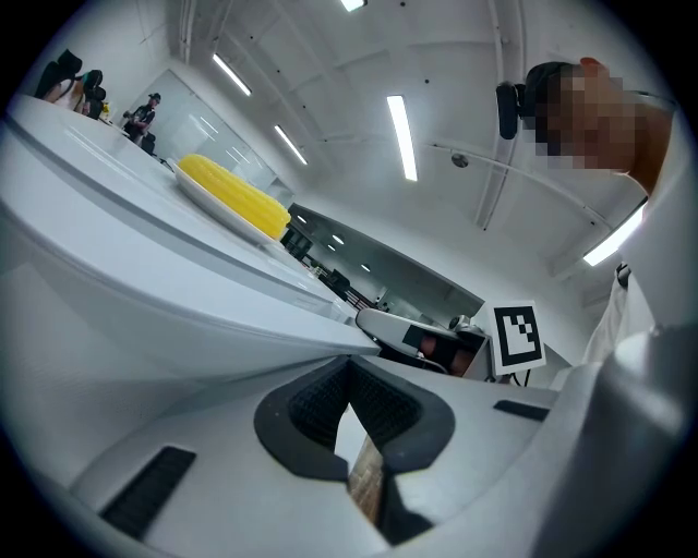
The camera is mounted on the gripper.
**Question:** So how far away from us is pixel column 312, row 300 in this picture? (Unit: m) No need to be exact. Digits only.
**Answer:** 0.2

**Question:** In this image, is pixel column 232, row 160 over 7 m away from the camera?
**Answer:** nope

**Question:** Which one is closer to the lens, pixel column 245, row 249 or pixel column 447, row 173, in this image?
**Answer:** pixel column 245, row 249

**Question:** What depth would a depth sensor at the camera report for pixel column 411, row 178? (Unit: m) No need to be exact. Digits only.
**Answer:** 2.1

